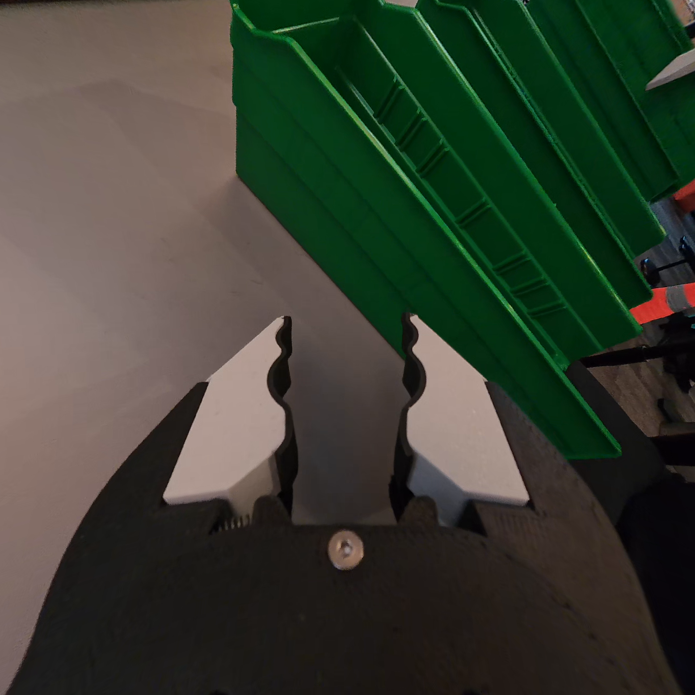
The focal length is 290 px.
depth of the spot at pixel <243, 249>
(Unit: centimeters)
Looks like 19.2 cm.
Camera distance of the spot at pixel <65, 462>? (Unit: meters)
That's 0.132 m.
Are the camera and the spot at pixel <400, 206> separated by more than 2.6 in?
Yes
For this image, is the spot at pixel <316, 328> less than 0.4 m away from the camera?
Yes
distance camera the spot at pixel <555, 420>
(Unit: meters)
It's about 0.163 m away.
